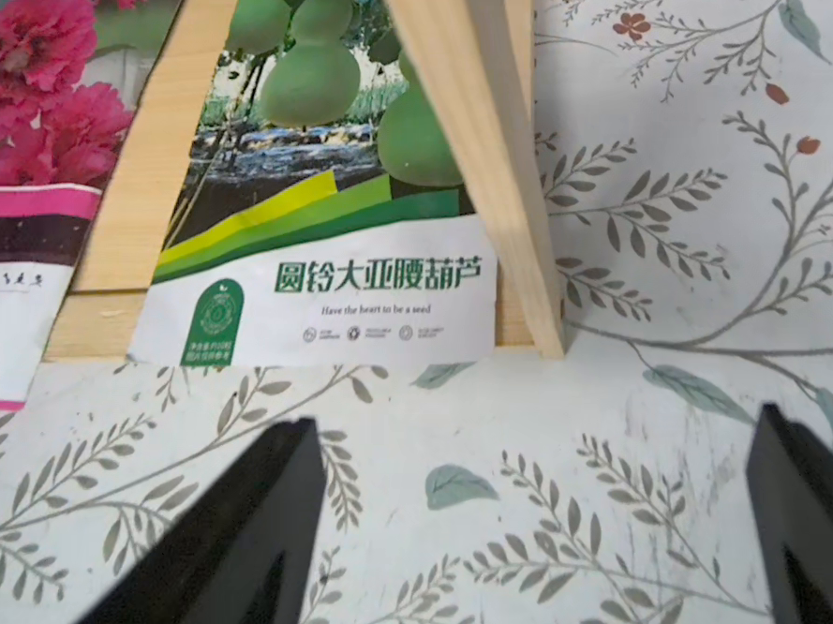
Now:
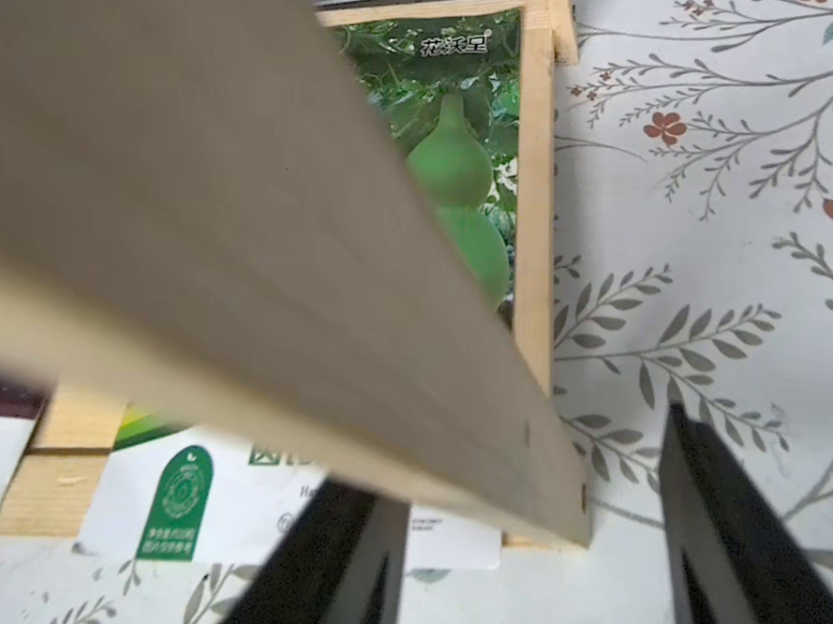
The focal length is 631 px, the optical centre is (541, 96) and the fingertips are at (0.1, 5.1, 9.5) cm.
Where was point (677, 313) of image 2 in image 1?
[640, 177]
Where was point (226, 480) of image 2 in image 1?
[255, 304]
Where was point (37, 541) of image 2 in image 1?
[86, 361]
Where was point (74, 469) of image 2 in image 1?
[114, 305]
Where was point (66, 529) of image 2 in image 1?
[113, 350]
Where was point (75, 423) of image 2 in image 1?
[111, 269]
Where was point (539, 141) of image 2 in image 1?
[520, 35]
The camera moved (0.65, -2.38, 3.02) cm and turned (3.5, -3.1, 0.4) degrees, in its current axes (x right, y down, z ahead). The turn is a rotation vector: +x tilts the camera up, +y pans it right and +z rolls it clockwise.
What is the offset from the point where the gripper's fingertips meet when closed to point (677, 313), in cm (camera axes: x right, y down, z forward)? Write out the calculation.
Same point in image 1: (640, 177)
Lens distortion: small, but non-square pixels can throw off triangulation
Estimated depth ~ 21.2 cm
Right of the camera ~ 4.6 cm
Down from the camera ~ 6.8 cm
Offset = (right, down, depth) - fingertips = (4.6, 6.8, 21.2) - (0.1, 5.1, 9.5) = (4.5, 1.7, 11.7) cm
Would the fingertips close on that exact spot? no
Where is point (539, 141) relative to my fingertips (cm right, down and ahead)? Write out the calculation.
Same point in image 1: (520, 35)
Lens distortion: small, but non-square pixels can throw off triangulation
Estimated depth ~ 22.7 cm
Right of the camera = (x - centre x) * depth / focal length = (539 - 541) * 22.7 / 631 = -0.1 cm
Down from the camera = (y - centre y) * depth / focal length = (141 - 96) * 22.7 / 631 = 1.6 cm
Offset = (right, down, depth) - fingertips = (-0.1, 1.6, 22.7) - (0.1, 5.1, 9.5) = (-0.2, -3.5, 13.2) cm
Would the fingertips close on that exact spot? no
